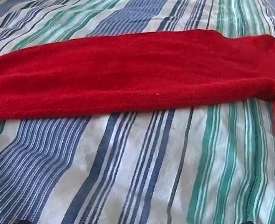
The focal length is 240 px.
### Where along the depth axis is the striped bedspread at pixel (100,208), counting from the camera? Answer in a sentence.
In this image, the depth of the striped bedspread at pixel (100,208) is roughly 12.9 cm.

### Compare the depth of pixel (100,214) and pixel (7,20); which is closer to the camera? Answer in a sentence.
Between pixel (7,20) and pixel (100,214), the nearer to the camera turns out to be pixel (100,214).

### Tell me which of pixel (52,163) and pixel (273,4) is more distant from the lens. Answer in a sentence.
Looking at pixel (52,163) and pixel (273,4), the one further back is pixel (273,4).

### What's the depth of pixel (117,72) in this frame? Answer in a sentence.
In this image, the depth of pixel (117,72) is roughly 20.6 cm.

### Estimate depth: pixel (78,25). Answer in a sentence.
The distance between the lens and pixel (78,25) is 26.8 cm.

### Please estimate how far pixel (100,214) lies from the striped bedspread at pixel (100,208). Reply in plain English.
Straight-line distance, pixel (100,214) to the striped bedspread at pixel (100,208): 0.4 cm.

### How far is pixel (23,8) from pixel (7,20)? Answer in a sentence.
In the real scene, pixel (23,8) and pixel (7,20) are separated by 4.2 cm, point to point.

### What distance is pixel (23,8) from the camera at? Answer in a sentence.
Looking through the camera, pixel (23,8) is about 29.9 cm away.

